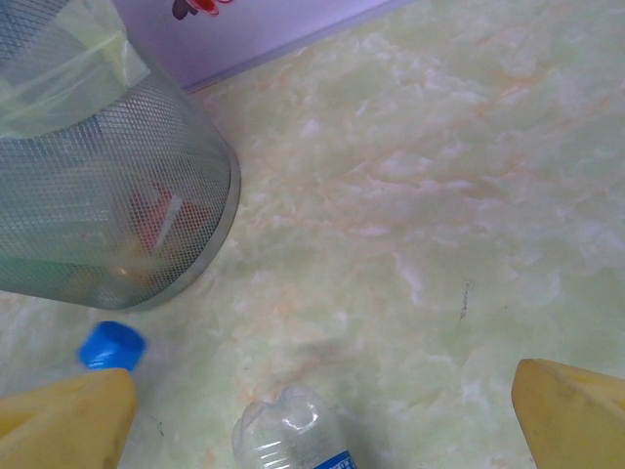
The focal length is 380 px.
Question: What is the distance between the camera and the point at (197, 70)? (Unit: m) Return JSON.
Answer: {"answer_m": 0.477}

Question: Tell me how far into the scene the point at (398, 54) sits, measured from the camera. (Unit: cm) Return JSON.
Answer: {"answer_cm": 35.3}

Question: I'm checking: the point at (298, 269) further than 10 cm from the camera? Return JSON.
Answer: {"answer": true}

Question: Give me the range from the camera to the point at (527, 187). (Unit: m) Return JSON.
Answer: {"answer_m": 0.258}

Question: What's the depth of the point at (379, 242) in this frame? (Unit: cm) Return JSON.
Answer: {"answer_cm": 28.6}

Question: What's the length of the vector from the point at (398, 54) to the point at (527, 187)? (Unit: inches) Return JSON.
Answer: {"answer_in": 7.0}

